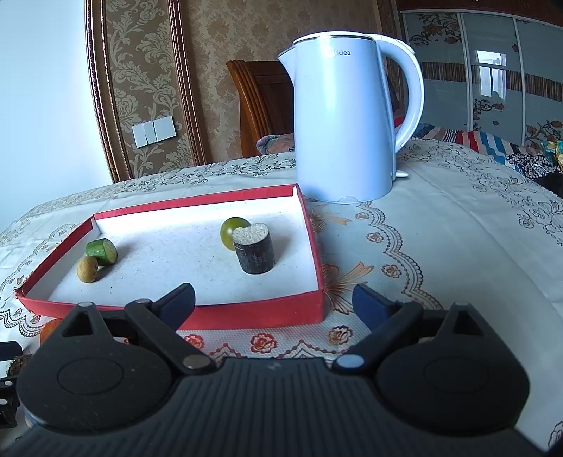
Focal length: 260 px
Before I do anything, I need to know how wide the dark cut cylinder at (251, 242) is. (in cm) 3.2 cm
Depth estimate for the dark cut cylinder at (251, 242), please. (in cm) 21.7 cm
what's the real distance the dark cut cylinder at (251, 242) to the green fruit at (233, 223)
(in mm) 41 mm
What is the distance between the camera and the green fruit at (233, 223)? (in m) 0.250 m
